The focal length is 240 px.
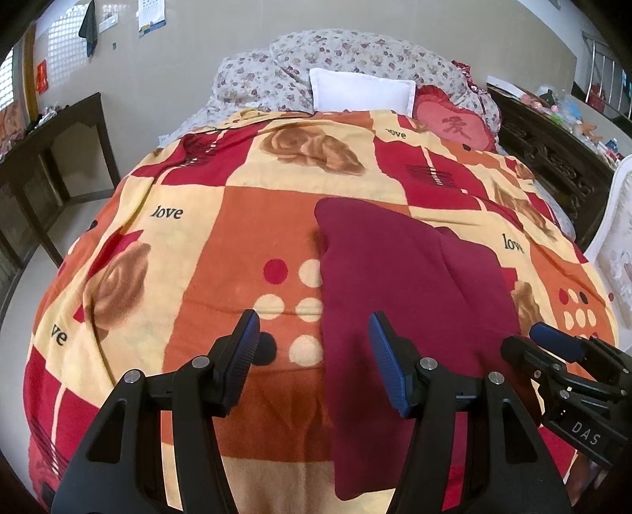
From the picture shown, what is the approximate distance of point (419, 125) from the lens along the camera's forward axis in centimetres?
56.7

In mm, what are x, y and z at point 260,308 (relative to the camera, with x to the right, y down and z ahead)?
(-52, 50, 236)

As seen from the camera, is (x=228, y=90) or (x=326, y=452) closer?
(x=326, y=452)

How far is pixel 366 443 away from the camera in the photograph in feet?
0.40

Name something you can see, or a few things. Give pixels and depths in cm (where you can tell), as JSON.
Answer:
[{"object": "patterned blanket", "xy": [198, 245], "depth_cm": 26.9}, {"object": "dark red garment", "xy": [395, 277], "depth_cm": 19.2}, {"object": "dark wooden table", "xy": [51, 158]}, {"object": "white pillow", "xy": [362, 89], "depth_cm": 72.3}, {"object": "carved dark cabinet", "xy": [553, 158]}]

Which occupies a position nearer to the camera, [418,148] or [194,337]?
[194,337]

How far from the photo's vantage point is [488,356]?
14.7cm

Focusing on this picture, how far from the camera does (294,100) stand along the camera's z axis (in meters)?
0.78

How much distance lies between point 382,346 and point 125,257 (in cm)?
29.7

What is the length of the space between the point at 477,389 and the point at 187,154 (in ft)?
1.91

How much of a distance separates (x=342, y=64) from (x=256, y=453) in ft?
3.61

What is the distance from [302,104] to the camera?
78.3 centimetres

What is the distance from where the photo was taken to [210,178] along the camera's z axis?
33.3 cm

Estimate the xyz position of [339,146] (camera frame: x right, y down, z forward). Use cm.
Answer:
(5.2, -22.2, 44.3)

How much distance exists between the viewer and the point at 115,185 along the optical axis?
131.9 cm

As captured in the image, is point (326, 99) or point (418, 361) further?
point (326, 99)

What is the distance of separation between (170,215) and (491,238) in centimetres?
46.9

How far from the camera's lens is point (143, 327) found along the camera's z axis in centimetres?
19.4
